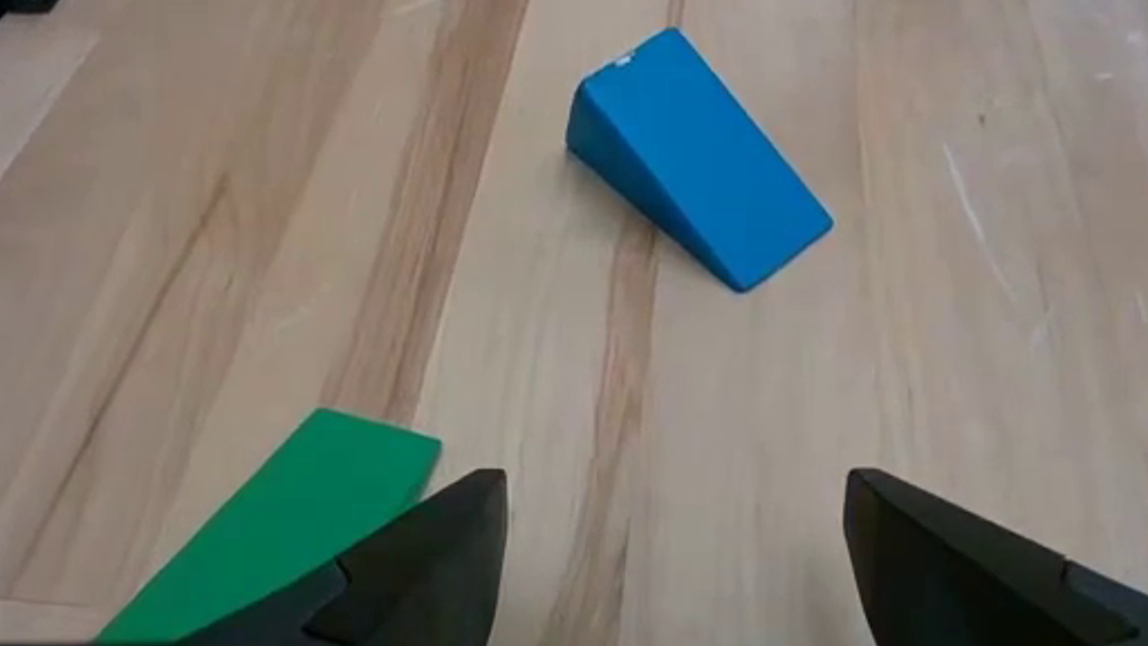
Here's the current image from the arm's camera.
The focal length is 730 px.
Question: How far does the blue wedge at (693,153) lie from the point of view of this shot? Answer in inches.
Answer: It's roughly 6.2 in from the lens.

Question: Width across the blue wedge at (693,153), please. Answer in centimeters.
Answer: I'd put it at 3.1 cm.

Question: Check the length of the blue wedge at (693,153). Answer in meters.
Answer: Roughly 0.057 m.

